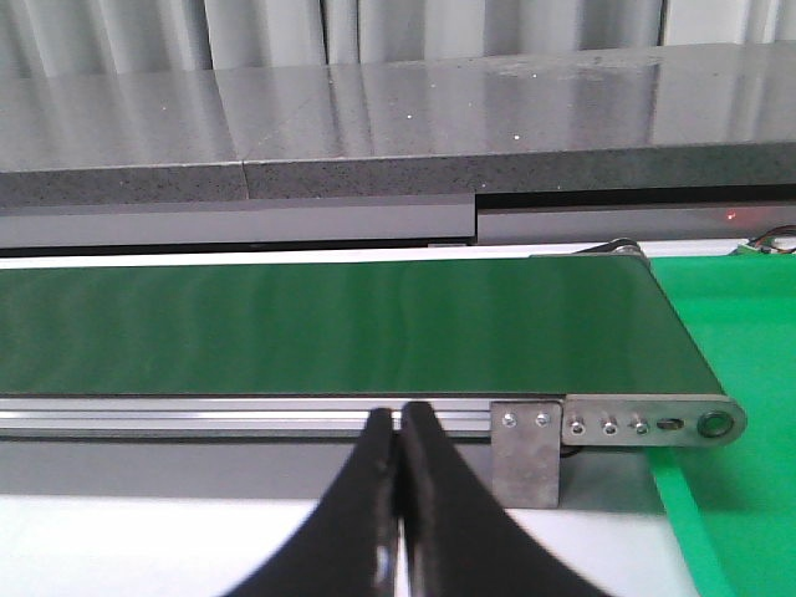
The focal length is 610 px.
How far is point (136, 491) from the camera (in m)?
0.362
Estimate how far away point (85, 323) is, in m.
0.392
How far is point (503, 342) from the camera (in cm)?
33.9
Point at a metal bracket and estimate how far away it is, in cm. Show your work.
Position in the image: (526, 428)
Edges: (493, 454), (559, 454)
Apparent size = 559 - 493 = 66 px
Physical size ≈ 3.3 cm
Depth = focal length * physical size / apparent size = 610 * 3.3 / 66 = 30.5 cm
